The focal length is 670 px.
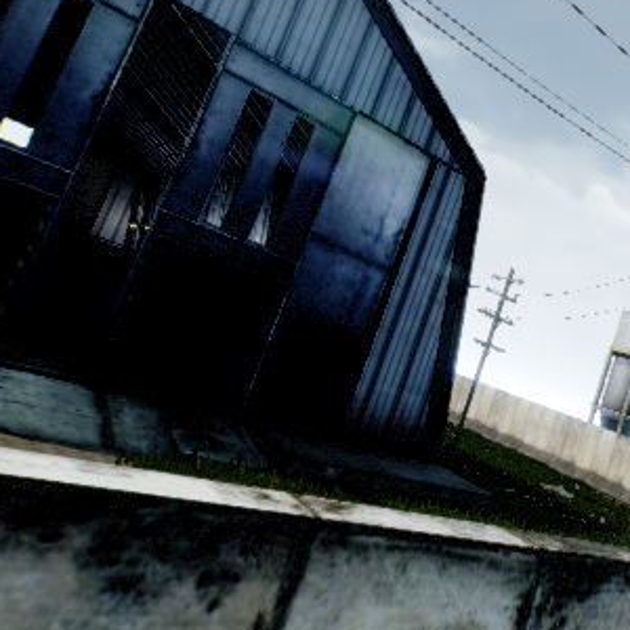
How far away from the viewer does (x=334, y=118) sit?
21.5 meters

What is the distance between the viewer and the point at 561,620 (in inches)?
122

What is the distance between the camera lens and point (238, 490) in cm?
237

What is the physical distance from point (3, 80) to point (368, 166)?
10.7m

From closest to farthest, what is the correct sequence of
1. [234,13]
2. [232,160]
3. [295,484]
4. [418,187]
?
1. [295,484]
2. [234,13]
3. [418,187]
4. [232,160]

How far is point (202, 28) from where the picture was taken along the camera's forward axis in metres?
33.0

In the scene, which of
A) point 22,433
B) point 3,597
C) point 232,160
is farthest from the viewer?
point 232,160

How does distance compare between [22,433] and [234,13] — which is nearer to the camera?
[22,433]

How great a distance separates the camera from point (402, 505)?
724 inches

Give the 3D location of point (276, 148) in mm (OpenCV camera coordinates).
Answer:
(-1068, -5228, 20738)

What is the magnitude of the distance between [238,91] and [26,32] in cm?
546

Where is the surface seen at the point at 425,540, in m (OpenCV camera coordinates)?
(0.44, 0.84, 2.61)

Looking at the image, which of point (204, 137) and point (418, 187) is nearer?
point (204, 137)

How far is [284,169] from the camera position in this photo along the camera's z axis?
38903 millimetres

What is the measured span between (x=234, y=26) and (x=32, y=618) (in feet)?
65.6

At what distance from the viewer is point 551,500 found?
2926cm

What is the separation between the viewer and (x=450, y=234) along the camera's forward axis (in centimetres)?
2472

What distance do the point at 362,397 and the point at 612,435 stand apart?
2428 cm

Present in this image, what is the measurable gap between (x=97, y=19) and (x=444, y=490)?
55.9ft

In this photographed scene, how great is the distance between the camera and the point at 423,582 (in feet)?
8.65

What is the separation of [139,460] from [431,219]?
13.1 m

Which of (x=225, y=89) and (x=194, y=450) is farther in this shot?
(x=225, y=89)

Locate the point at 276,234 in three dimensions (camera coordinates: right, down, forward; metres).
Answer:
(-1.05, -2.62, 21.27)
